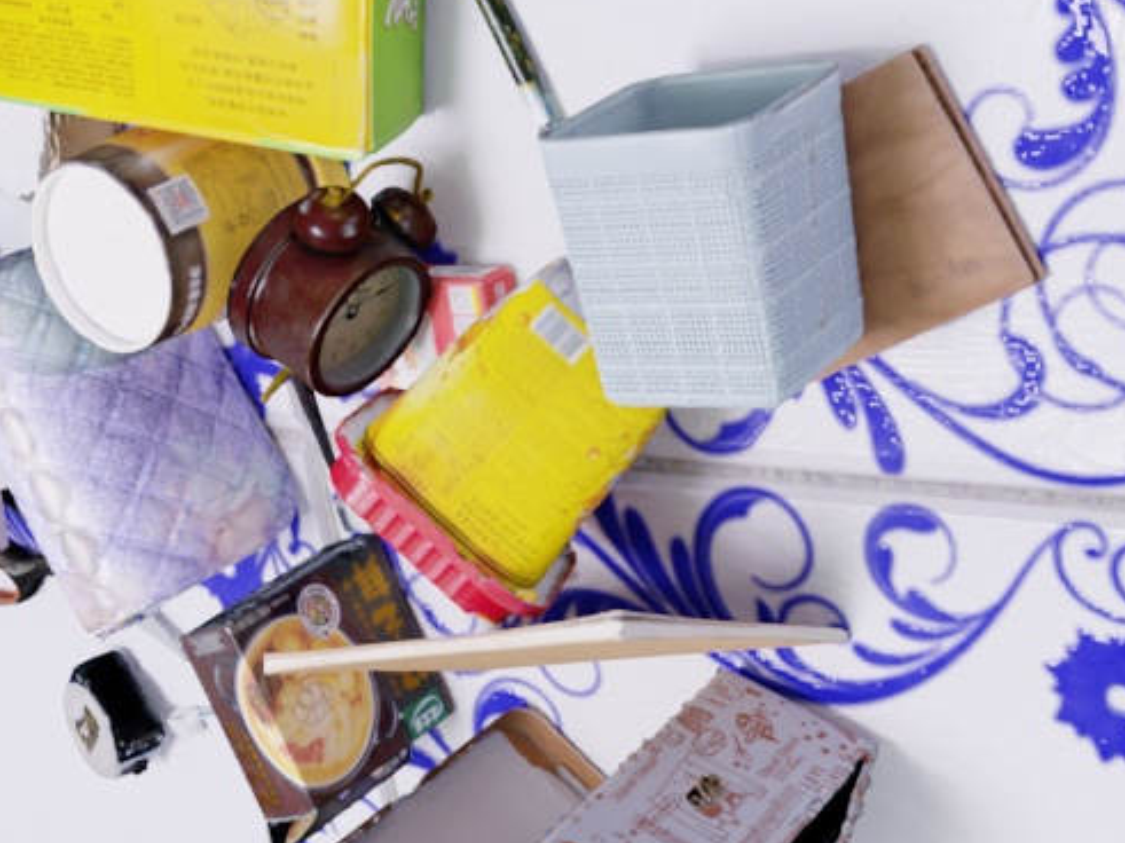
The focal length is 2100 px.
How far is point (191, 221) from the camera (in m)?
0.938
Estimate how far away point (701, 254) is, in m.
0.746
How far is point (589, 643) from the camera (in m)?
0.913
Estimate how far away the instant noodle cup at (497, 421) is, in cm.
88.7
